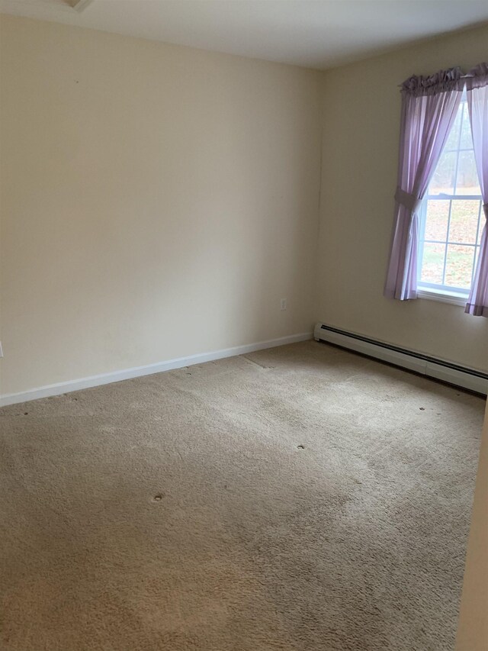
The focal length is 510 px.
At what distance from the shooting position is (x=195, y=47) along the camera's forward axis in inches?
152

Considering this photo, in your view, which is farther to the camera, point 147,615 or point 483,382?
point 483,382

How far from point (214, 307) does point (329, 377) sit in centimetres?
114

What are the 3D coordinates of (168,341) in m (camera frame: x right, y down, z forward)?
(-0.63, 0.13, 4.25)

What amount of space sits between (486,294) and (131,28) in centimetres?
300

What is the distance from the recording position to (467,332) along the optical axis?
387 cm

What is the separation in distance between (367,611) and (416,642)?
0.62 ft

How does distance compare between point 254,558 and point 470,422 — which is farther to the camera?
point 470,422

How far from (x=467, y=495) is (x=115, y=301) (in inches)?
106

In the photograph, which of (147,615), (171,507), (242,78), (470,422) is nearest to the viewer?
(147,615)

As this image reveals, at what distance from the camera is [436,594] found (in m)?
1.95

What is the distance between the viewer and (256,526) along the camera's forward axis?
232cm

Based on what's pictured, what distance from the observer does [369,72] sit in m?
4.26

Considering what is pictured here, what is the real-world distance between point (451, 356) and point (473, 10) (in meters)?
2.33

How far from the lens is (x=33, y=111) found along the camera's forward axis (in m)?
3.32

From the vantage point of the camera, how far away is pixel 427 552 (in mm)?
2170

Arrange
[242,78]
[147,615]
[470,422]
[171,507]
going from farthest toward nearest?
[242,78] > [470,422] > [171,507] > [147,615]

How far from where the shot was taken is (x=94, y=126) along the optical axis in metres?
3.57

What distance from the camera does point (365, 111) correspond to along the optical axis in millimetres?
4359

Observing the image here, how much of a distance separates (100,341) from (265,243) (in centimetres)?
172

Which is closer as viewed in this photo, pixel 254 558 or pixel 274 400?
pixel 254 558

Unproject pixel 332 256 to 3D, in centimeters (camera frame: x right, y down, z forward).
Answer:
(84, -66, 490)

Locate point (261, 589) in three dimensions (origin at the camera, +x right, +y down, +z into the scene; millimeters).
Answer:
(68, 1004, 1959)
